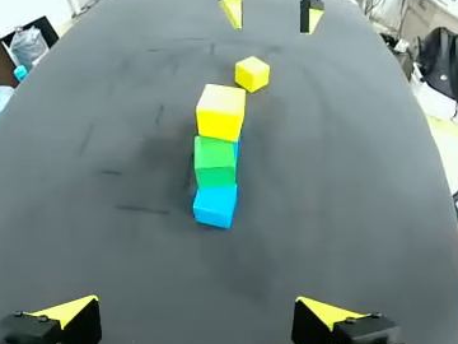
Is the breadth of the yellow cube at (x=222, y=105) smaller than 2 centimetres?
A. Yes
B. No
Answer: B
